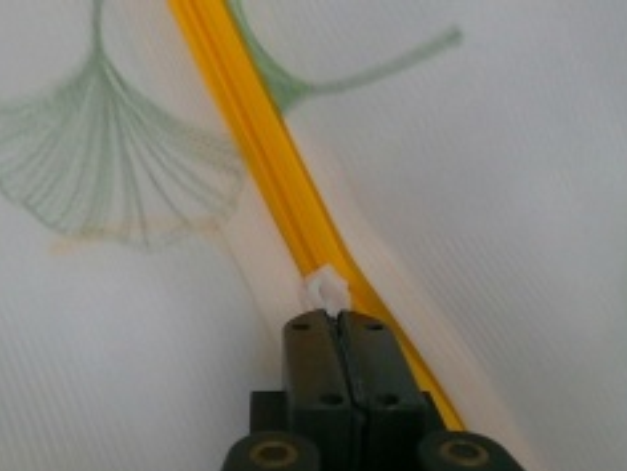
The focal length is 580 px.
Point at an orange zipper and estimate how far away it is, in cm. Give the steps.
Pixel: (253, 121)
Edges: (280, 235), (327, 208)
Span in the image = sqrt((327 - 280)^2 + (235 - 208)^2) = 54 px
Actual span: about 1.2 cm
Distance = focal length * actual span / span in the image = 580 * 1.2 / 54 = 12.9 cm
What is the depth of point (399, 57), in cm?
12.9
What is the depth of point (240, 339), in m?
0.122
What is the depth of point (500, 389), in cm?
12.8
